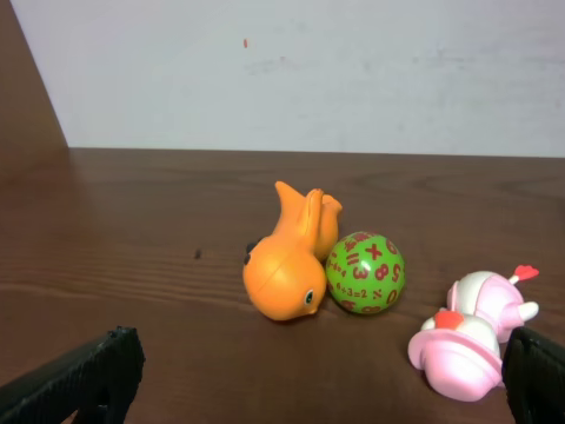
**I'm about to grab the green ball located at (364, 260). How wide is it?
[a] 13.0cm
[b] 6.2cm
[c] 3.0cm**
b

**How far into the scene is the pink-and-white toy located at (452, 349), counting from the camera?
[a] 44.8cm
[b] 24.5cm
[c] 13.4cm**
b

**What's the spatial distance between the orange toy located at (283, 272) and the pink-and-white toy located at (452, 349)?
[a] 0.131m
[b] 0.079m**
a

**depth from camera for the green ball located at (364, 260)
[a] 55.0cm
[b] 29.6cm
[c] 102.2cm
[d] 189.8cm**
b

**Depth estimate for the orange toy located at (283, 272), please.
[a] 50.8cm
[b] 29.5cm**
b

